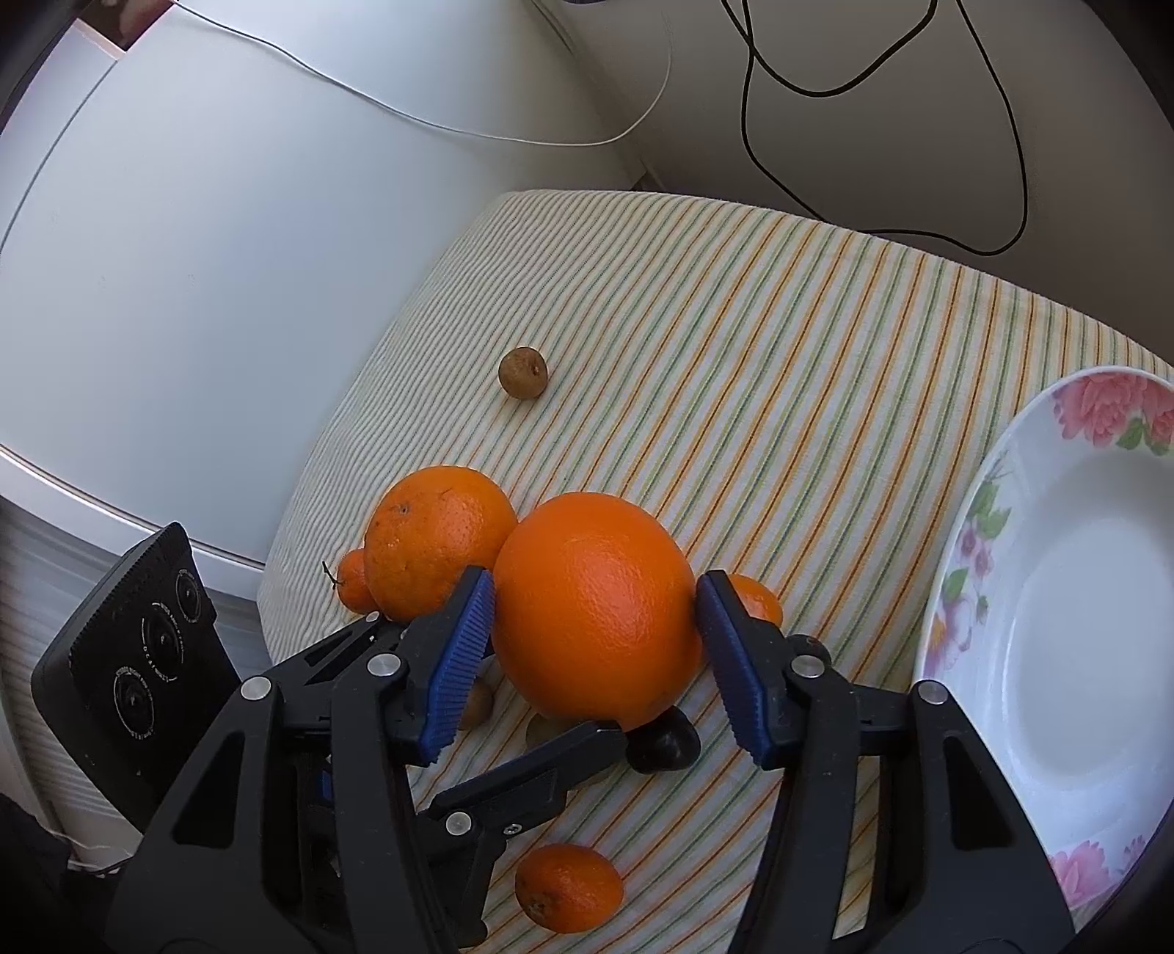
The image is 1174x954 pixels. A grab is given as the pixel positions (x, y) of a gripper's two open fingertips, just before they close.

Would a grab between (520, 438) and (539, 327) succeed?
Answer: Yes

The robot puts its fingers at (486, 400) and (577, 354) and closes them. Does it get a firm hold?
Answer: Yes

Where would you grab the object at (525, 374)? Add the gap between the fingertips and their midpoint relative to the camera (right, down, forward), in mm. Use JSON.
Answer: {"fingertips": [[500, 414], [560, 344]], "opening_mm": 47, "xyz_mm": [-30, -44, 230]}

